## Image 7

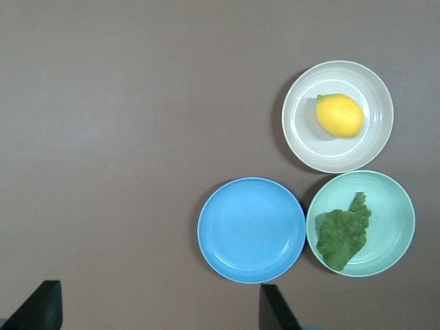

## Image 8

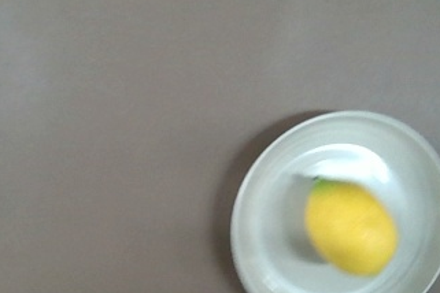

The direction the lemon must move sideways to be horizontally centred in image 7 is left.
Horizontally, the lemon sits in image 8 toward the right.
